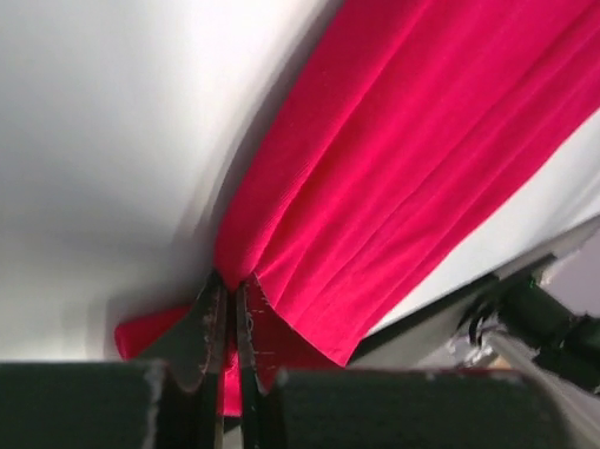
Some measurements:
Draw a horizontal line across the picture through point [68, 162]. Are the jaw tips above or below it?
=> The jaw tips appear below point [68, 162] in the picture.
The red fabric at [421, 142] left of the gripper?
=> No
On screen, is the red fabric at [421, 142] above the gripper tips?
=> Yes.
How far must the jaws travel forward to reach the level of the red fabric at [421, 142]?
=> Still 4.9 centimeters.
